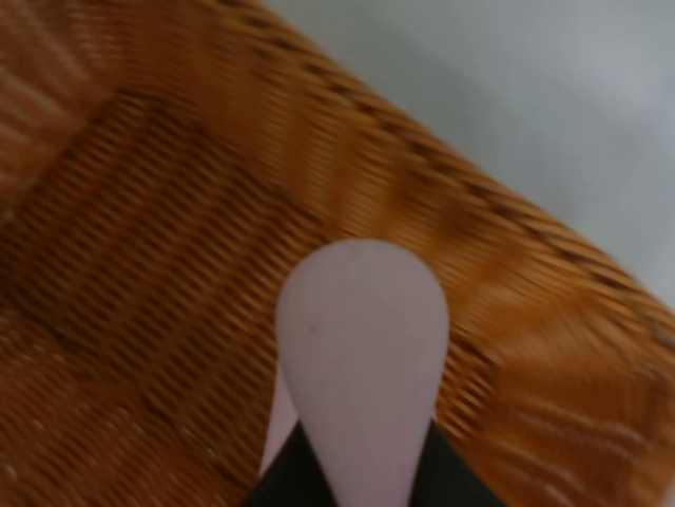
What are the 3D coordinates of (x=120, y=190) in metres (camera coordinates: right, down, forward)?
(-0.095, -0.030, 0.284)

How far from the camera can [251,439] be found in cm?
27.6

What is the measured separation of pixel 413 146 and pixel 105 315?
0.156 metres

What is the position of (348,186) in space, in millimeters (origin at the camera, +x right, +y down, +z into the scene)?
(5, -28, 248)

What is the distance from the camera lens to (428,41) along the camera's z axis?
1.000 ft

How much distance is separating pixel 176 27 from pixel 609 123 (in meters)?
0.200

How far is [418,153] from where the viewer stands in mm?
211

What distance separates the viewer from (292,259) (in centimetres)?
28.4

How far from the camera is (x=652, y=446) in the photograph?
0.207 meters

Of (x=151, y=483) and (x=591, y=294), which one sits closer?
(x=591, y=294)

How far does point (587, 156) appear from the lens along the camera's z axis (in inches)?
11.86

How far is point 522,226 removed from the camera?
0.680 feet

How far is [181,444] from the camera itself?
27.4cm

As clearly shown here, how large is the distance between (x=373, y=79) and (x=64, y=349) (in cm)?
18.5

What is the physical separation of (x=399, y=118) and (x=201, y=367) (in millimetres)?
140

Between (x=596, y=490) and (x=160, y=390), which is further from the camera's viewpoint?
(x=160, y=390)

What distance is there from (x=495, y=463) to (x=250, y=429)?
0.344 ft

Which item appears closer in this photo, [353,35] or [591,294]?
[591,294]

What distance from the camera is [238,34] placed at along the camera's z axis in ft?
0.714

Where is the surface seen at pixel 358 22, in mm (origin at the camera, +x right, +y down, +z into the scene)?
(11, -112, 304)

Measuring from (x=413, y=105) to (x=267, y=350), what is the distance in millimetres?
133
